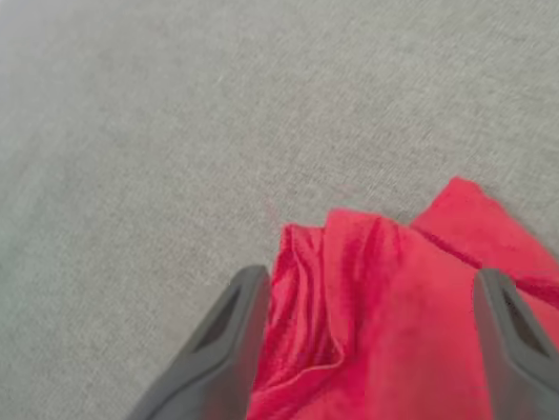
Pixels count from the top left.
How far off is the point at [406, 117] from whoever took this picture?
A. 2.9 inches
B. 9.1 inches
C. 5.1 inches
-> B
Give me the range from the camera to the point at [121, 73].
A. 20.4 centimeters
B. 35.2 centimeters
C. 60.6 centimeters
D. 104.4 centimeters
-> B
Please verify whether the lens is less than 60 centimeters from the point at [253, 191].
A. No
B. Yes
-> B
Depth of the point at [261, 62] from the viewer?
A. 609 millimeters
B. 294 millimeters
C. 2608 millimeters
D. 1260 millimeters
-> B
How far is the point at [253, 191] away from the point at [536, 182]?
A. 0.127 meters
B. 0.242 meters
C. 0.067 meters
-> A
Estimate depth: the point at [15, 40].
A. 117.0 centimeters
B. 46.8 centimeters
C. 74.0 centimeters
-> B
